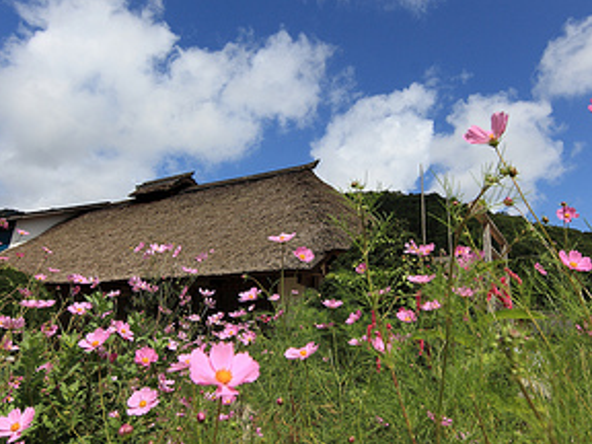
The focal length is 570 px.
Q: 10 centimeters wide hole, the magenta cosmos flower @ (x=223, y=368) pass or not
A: Yes
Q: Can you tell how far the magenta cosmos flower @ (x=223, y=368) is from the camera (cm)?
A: 58.2 centimeters
